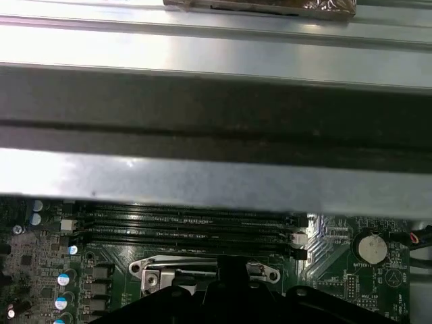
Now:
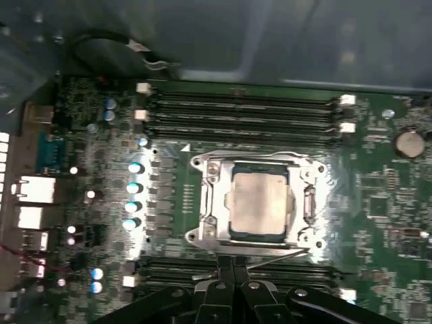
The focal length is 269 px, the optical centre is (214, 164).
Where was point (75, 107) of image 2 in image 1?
[1, 204]
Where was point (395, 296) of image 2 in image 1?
out of view
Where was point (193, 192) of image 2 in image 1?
hidden
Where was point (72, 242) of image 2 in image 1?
out of view
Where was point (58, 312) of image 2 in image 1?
out of view
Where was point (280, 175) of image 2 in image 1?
hidden
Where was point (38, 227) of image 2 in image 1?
out of view
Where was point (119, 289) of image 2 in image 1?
out of view
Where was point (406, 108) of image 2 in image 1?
hidden
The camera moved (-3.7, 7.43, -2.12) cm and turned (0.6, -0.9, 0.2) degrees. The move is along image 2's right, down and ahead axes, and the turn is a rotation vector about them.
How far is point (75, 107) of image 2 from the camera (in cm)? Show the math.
In image 1: (1, 204)
Lens distortion: small
Corrected for the turn = (1, 204) rotated by (-0.6, 0.9, -0.2) degrees = (8, 207)
Parallax in y = 207 - 107 = 100 px
Pixels from centre = 207 - 164 = 43 px
Depth = (focal length × move down - pixels from centre × move ahead) / parallax = (269 × 7.43 - 43 × (-2.12)) / 100 = (1998.67 - (-91.16)) / 100 = 2089.83 / 100 = 20.9 cm
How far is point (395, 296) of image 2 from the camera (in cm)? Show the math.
In image 1: out of view, so can't triangulate
Depth ≈ 19.5 cm
